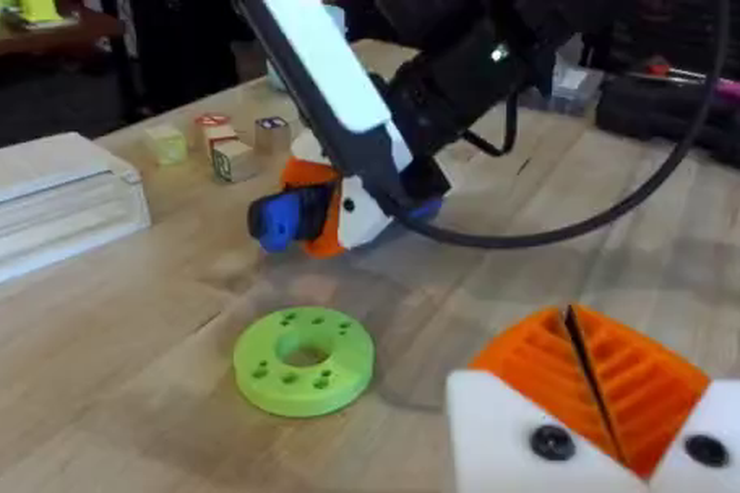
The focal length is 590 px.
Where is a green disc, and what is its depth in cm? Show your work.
Position in the image: (304, 351)
Opposite edges: (234, 361), (372, 361)
Apparent size = 372 − 234 = 138 px
Physical size ≈ 8.5 cm
Distance from the camera = focal length × physical size ÷ apparent size = 590 × 8.5 ÷ 138 = 36.3 cm
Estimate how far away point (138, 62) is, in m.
2.43
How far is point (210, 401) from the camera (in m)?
0.36
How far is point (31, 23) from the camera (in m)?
1.31
